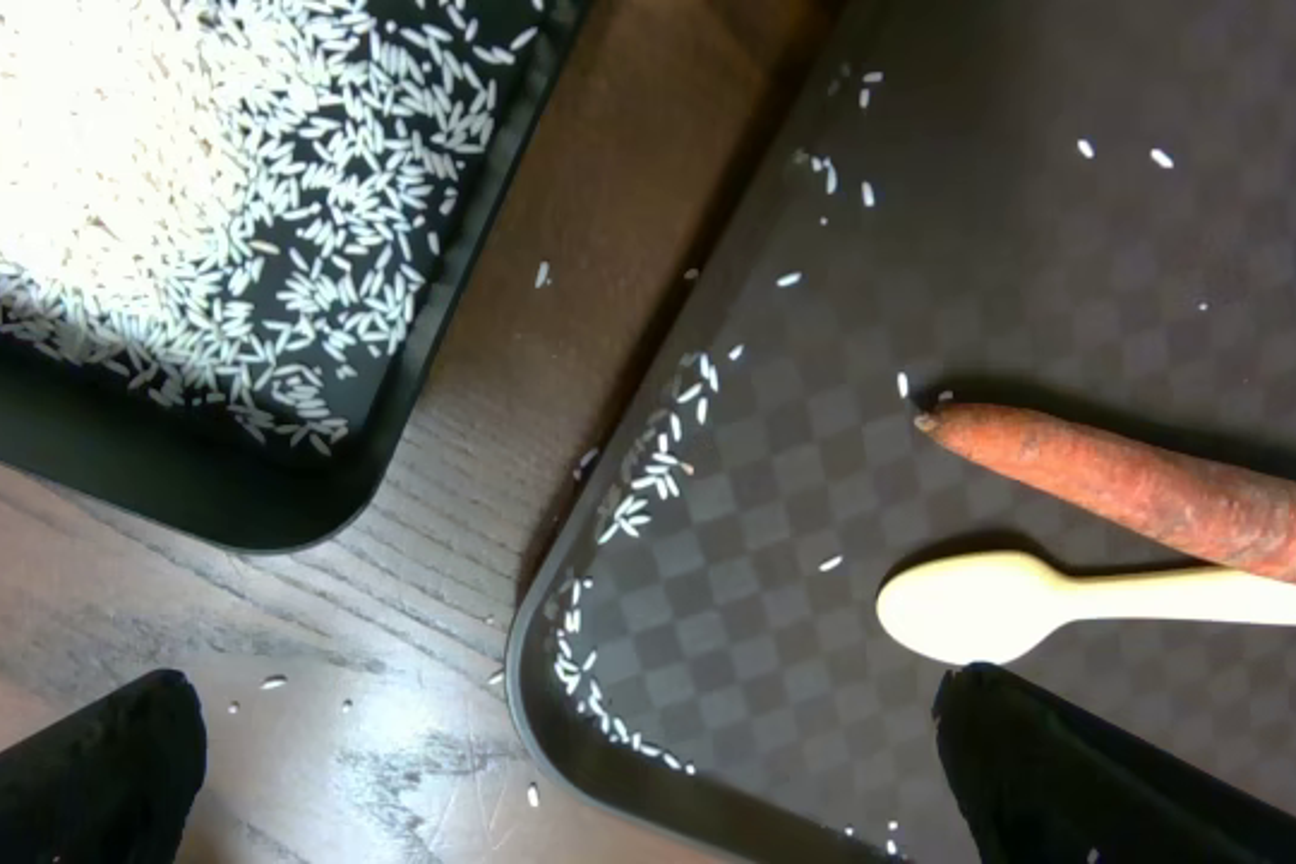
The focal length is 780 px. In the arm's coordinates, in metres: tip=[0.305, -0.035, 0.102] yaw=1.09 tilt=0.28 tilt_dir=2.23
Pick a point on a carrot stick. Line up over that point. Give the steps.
Carrot stick: at (1239, 517)
Where the gripper would land: (513, 478)
Gap right in the image ≈ 0.195 m
Gap up in the image ≈ -0.011 m
Image right, in the arm's axes = (cos(yaw), sin(yaw)) = (cos(1.09), sin(1.09)) = (0.462, 0.887)
Image up, in the arm's axes = (-sin(yaw), cos(yaw)) = (-0.887, 0.462)
Move = gap right · image right + gap up · image up = 0.195 · (0.462, 0.887) + (-0.011) · (-0.887, 0.462) = (0.100, 0.168) m
Target = tip + move = (0.305, -0.035) + (0.100, 0.168) = (0.405, 0.133) m
Distance to move = √(0.100² + 0.168²) = 0.196 m
Lined up before the move (within 0.02 m)? 0.196 ≥ 0.02, so no
